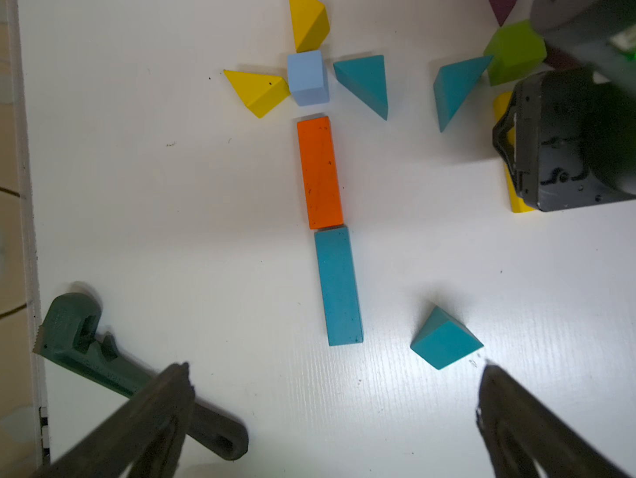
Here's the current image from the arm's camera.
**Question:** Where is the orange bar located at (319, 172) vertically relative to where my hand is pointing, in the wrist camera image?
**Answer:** up by 0.4 cm

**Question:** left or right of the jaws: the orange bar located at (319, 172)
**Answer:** left

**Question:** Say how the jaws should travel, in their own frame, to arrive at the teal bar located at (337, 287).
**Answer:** right by 0.3 cm, down by 7.4 cm and forward by 13.0 cm

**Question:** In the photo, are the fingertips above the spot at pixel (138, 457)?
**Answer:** yes

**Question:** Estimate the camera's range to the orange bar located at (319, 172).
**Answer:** 25.2 cm

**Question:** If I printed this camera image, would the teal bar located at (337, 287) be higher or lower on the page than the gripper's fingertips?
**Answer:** higher

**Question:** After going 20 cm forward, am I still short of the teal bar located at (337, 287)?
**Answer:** no

